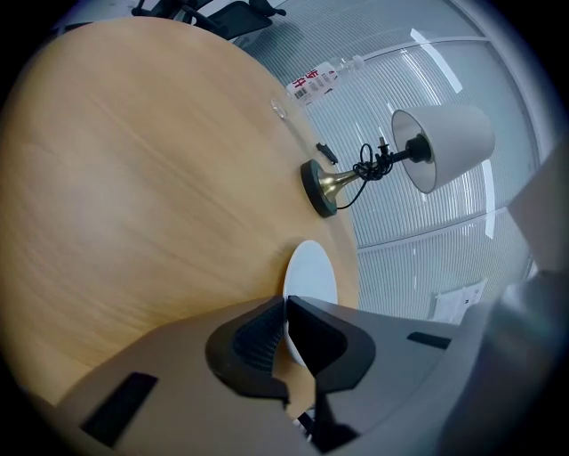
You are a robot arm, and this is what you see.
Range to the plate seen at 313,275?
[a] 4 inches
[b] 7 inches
[b]
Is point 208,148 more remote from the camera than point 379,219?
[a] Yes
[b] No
[b]
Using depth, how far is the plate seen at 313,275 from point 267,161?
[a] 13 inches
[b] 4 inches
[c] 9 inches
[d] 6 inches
[d]
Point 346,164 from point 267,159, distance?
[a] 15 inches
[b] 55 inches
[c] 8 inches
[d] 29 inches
[d]
